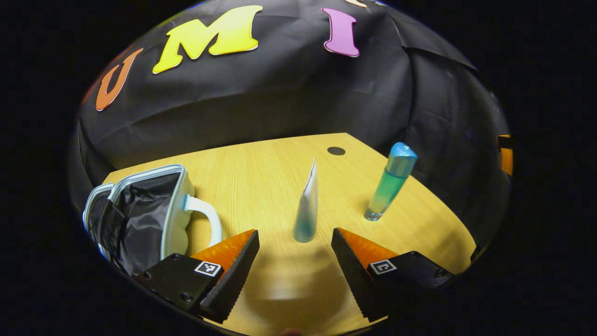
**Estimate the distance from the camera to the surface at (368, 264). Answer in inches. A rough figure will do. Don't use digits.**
three inches

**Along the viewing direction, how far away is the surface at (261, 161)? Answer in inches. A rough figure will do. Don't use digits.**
fourteen inches

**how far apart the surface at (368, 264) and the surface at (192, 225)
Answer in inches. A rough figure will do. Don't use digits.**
ten inches

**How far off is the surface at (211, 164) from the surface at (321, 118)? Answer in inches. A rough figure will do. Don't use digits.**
fifteen inches

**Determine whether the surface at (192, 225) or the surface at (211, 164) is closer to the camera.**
the surface at (192, 225)

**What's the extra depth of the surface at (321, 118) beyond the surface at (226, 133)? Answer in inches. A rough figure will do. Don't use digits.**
three inches

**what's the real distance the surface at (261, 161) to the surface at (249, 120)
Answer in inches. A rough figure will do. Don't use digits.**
seven inches

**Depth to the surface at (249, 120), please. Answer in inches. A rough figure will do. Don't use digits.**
sixteen inches

